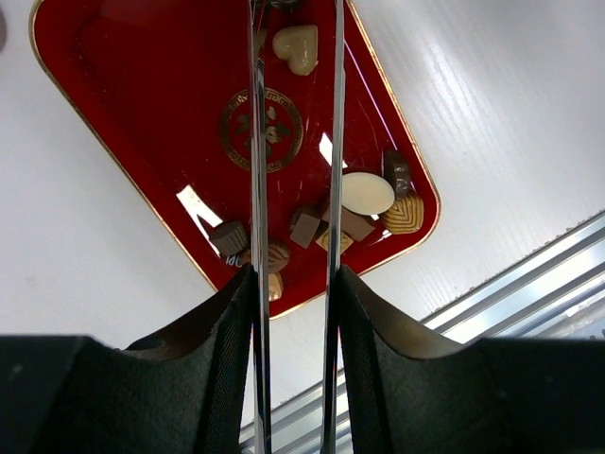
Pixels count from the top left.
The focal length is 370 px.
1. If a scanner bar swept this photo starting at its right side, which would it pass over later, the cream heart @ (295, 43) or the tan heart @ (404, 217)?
The cream heart.
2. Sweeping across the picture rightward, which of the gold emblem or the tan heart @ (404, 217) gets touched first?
The gold emblem.
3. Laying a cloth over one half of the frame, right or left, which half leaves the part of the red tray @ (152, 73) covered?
Left.
